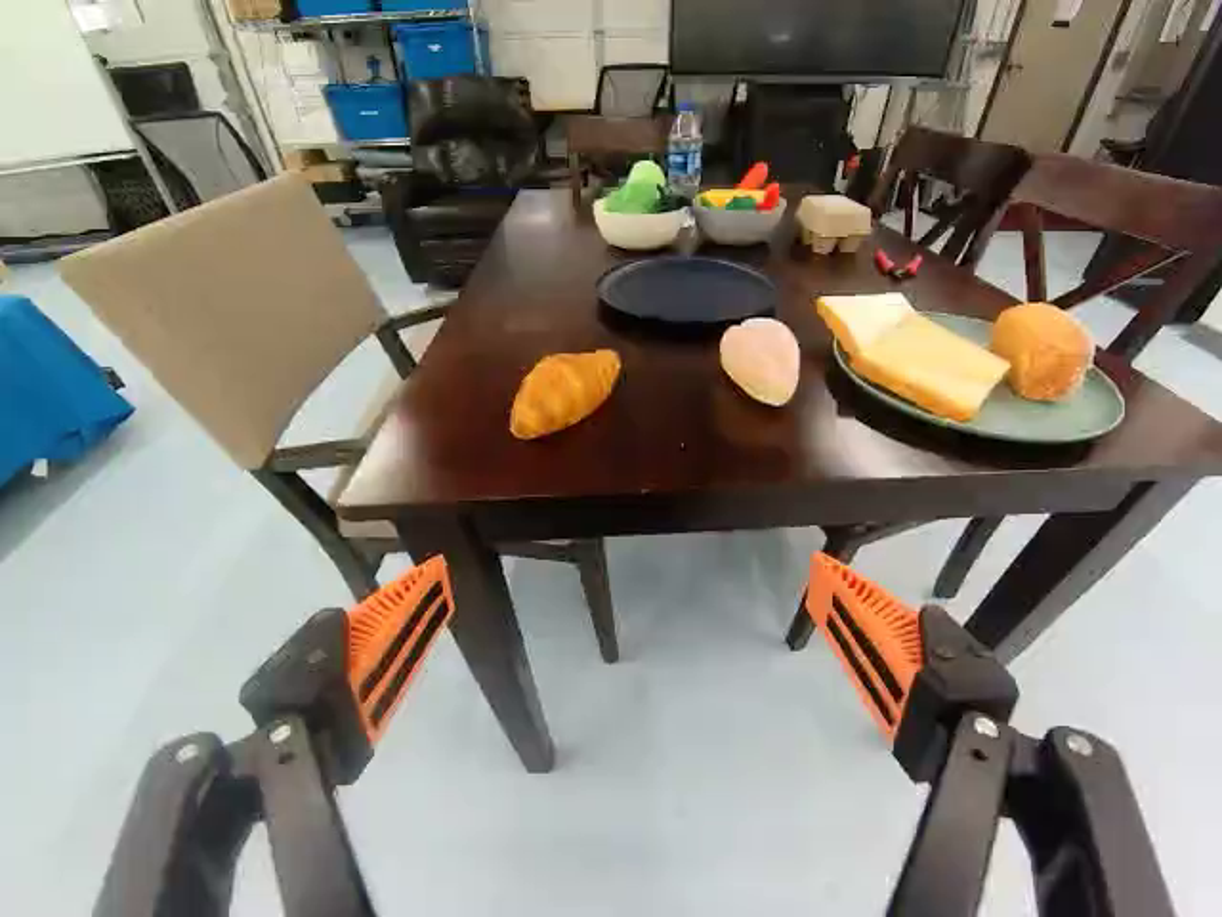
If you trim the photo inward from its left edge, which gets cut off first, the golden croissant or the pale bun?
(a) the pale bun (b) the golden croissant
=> b
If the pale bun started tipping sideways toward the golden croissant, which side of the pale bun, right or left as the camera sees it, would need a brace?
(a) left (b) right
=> a
